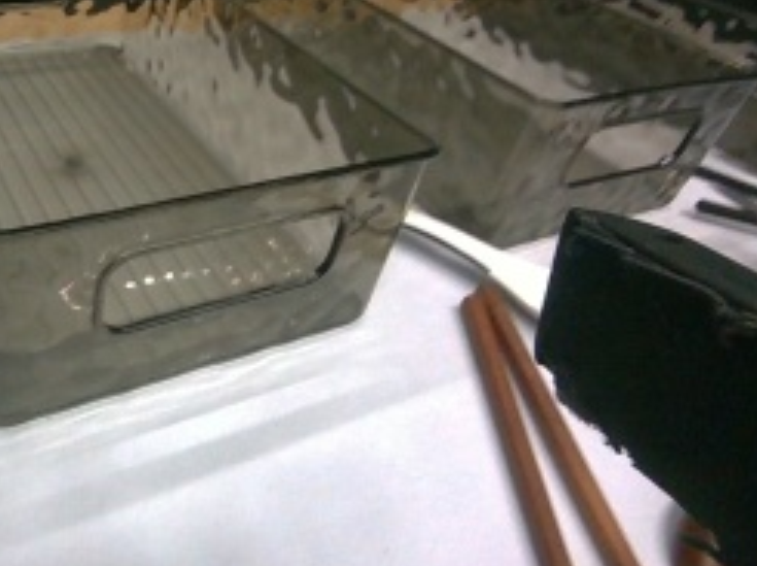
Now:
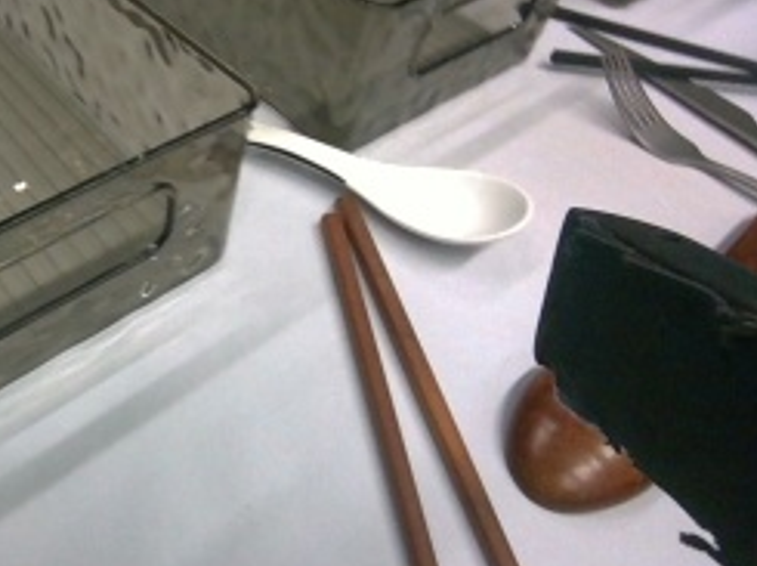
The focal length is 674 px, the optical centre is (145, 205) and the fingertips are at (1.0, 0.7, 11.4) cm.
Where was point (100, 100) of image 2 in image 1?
[253, 158]
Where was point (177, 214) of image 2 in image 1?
[343, 246]
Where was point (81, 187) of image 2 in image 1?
[261, 186]
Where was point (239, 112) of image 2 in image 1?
[417, 156]
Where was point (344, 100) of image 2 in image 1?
[491, 202]
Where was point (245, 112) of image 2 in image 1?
[423, 157]
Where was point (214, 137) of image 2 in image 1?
[389, 174]
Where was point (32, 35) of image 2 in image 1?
[191, 101]
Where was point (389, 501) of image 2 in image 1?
out of view
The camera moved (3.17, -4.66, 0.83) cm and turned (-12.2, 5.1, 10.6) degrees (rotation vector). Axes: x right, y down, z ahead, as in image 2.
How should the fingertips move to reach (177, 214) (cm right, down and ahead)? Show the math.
Match in image 1: (343, 246)
Lens distortion: small
Without the rotation = (343, 246) rotated by (12.2, -5.1, -10.6) degrees = (273, 71)
Disparity in y = 71 - 214 = -143 px
Pixels from centre = 71 - 205 = -134 px
Depth = (focal length * move down - pixels from centre * move ahead) / disparity = (674 * (-4.66) - (-134) * 0.83) / (-143) = (-3140.84 - (-111.22)) / (-143) = -3029.62 / (-143) = 21.2 cm
Right of the camera = (x - centre x) * depth / focal length = (177 - 145) * 21.2 / 674 = 1.0 cm
Down from the camera = (y - centre y) * depth / focal length = (214 - 205) * 21.2 / 674 = 0.3 cm
From the fingertips = (right, down, depth) - fingertips = (1.0, 0.3, 21.2) - (1.0, 0.7, 11.4) = (0.0, -0.4, 9.8) cm
Would closing now pinch that exact spot? no
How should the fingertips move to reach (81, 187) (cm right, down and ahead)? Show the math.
Match in image 1: (261, 186)
Lens distortion: small
Without the rotation = (261, 186) rotated by (12.2, -5.1, -10.6) degrees = (184, 25)
Disparity in y = 25 - 187 = -162 px
Pixels from centre = 25 - 205 = -180 px
Depth = (focal length * move down - pixels from centre * move ahead) / disparity = (674 * (-4.66) - (-180) * 0.83) / (-162) = (-3140.84 - (-149.4)) / (-162) = -2991.44 / (-162) = 18.5 cm
Right of the camera = (x - centre x) * depth / focal length = (81 - 145) * 18.5 / 674 = -1.8 cm
Down from the camera = (y - centre y) * depth / focal length = (187 - 205) * 18.5 / 674 = -0.5 cm
From the fingertips = (right, down, depth) - fingertips = (-1.8, -0.5, 18.5) - (1.0, 0.7, 11.4) = (-2.8, -1.2, 7.1) cm
Would closing now pinch that exact spot? no
